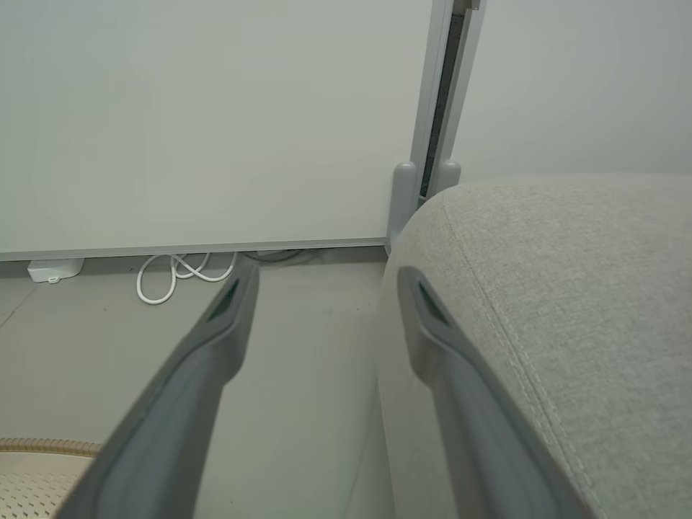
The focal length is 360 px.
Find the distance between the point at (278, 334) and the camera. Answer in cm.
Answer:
62.1 cm
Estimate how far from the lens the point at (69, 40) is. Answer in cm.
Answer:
45.2 cm
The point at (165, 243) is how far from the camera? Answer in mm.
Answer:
675 mm
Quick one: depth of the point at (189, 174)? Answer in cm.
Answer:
59.3 cm
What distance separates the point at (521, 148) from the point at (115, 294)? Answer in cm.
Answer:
81.7 cm
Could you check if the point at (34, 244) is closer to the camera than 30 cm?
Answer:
no
